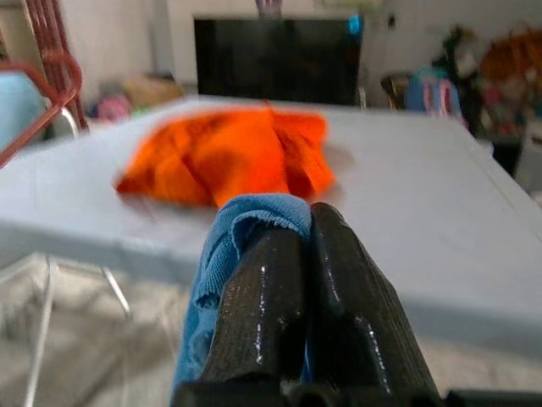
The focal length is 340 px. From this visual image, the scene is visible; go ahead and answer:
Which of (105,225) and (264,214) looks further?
(105,225)

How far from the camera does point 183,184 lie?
37.6cm

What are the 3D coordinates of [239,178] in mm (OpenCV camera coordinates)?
(-32, -22, 357)

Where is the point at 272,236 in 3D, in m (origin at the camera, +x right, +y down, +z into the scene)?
(0.000, 0.008, 0.074)

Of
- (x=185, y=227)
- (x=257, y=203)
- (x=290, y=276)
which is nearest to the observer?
(x=290, y=276)

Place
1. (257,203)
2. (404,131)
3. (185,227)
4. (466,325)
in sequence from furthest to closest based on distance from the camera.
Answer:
1. (404,131)
2. (185,227)
3. (466,325)
4. (257,203)

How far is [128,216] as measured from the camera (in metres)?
0.374

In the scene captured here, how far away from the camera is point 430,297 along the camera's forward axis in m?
0.275

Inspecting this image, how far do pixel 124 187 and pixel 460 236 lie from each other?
1.246 ft

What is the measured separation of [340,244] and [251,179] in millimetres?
287

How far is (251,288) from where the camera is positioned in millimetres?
61

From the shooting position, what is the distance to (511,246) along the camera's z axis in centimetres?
33.4

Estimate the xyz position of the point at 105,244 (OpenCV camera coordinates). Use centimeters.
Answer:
(-16.5, 4.5, 34.5)

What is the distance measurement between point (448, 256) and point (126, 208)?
1.108 feet

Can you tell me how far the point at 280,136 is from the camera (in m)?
0.408

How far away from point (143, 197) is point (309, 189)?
0.197m

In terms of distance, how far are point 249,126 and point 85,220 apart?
0.205 m

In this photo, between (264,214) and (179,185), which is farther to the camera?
(179,185)

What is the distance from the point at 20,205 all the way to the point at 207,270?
419 millimetres

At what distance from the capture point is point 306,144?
0.428 m

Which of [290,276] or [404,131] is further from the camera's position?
[404,131]

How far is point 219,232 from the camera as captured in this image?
0.085m

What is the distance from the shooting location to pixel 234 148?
1.193ft
